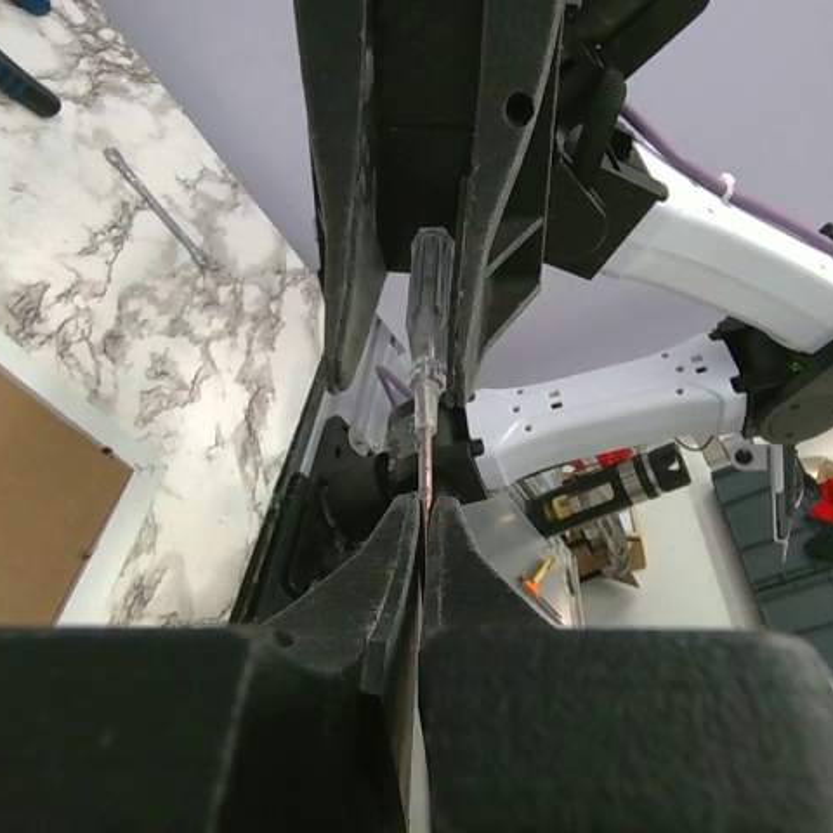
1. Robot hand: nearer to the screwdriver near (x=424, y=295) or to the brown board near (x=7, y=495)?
screwdriver
